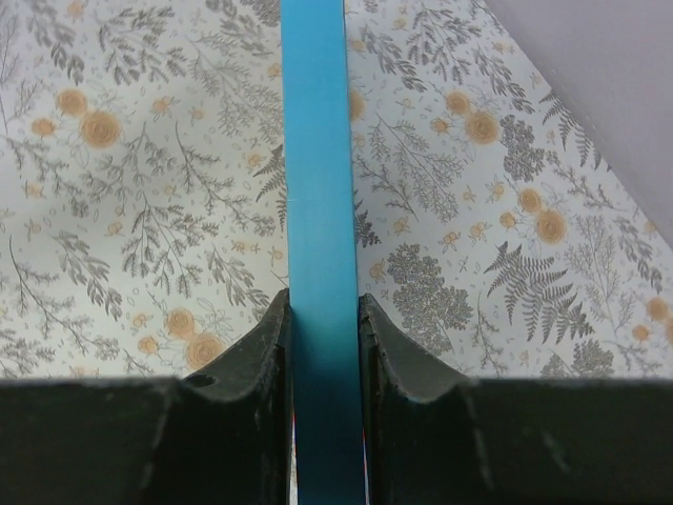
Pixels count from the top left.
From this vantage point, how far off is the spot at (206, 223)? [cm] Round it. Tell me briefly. I'd say 44 centimeters.
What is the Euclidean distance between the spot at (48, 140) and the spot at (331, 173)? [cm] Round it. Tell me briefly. Close to 44 centimeters.
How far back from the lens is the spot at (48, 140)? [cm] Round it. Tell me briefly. The depth is 42 centimeters.
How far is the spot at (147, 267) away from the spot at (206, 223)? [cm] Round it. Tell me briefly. I get 8 centimeters.
